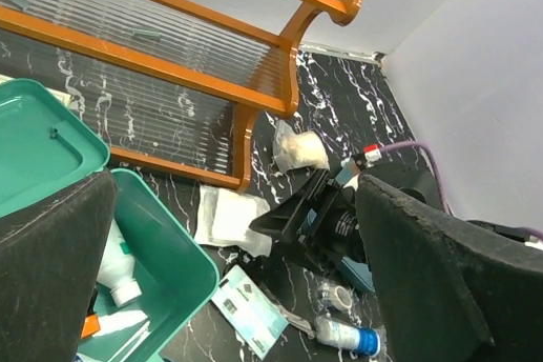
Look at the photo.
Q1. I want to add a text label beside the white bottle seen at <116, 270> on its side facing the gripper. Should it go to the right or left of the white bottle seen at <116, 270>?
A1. right

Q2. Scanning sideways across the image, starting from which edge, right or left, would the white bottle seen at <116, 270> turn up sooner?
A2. left

